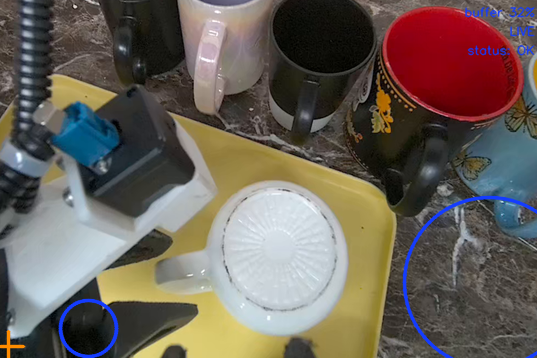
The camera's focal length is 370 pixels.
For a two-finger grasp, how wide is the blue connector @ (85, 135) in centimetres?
approx. 1.7 cm
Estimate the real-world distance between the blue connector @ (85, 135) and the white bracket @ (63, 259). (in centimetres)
approx. 4.9 cm
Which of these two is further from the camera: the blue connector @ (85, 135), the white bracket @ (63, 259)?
the white bracket
